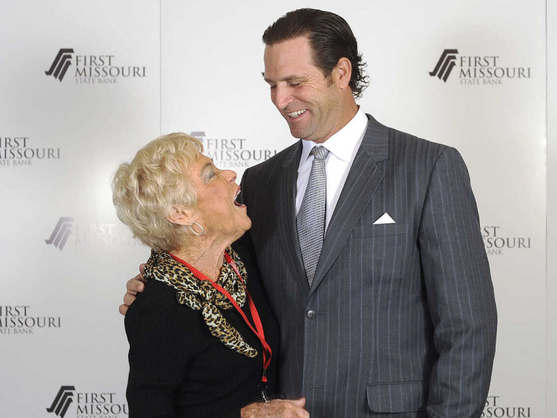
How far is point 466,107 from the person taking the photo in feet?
10.9

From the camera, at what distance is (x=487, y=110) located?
131 inches

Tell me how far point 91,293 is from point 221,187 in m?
1.84

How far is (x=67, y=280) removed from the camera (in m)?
3.50

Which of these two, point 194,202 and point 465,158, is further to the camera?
point 465,158

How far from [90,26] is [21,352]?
168 cm

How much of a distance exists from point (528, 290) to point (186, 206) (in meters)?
2.13

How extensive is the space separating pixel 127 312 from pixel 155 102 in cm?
190

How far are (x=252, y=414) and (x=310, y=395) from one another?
10.9 inches

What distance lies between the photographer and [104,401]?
3.47 metres

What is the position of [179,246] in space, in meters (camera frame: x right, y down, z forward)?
(-0.27, 0.10, 1.86)

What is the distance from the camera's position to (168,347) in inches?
65.9

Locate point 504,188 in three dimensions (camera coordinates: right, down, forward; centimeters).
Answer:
(111, -10, 330)

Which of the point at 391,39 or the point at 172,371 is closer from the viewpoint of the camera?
the point at 172,371

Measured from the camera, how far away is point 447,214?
69.2 inches

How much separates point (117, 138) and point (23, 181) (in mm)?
533

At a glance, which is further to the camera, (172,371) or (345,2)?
(345,2)

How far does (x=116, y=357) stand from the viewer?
3472 millimetres

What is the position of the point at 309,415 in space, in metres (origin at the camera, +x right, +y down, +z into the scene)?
(0.08, 0.53, 1.75)

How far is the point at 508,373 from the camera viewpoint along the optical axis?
329 centimetres

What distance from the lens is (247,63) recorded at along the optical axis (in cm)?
343
